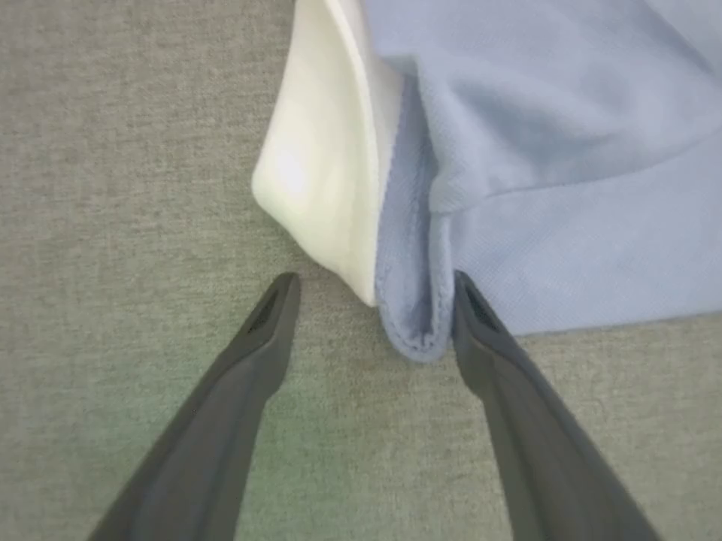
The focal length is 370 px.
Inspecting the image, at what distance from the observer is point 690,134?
10.3 centimetres

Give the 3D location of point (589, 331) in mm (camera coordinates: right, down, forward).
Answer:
(66, 18, 106)

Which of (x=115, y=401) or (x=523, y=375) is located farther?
(x=115, y=401)

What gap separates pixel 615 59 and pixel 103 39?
0.15 m

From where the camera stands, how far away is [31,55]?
0.327ft

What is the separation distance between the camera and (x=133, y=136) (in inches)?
3.91

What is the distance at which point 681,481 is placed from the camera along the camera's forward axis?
0.11 metres

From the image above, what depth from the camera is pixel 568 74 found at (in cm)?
9.9

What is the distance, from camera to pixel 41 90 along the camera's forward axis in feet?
0.33

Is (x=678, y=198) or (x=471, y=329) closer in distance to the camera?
(x=471, y=329)

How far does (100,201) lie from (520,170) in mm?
118

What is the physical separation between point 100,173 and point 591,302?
0.475 feet

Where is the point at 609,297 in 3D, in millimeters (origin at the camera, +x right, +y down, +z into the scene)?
(72, 8, 106)

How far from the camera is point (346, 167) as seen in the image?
98 mm

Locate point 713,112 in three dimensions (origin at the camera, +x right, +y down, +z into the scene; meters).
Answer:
(0.105, -0.047, 0.103)

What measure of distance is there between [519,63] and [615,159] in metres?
0.04

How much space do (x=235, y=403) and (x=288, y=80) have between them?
0.270 feet

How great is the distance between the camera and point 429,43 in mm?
98

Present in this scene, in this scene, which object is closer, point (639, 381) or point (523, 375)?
point (523, 375)

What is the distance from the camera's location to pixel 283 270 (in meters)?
0.10

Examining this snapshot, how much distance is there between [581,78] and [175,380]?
14.2 cm
